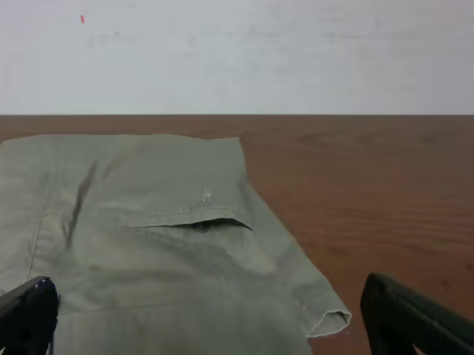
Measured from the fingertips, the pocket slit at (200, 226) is 6.5 in away.
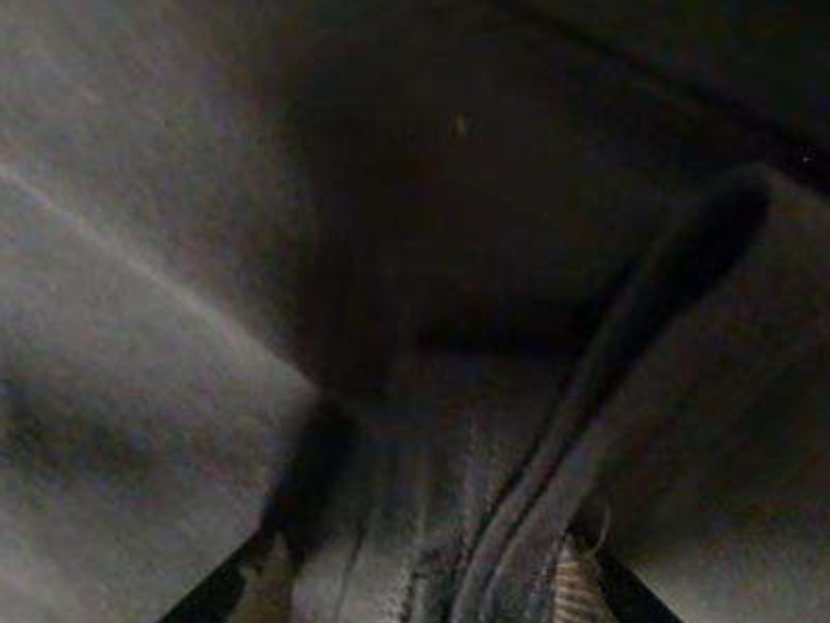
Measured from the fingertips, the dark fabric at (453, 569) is 0.2 in away.
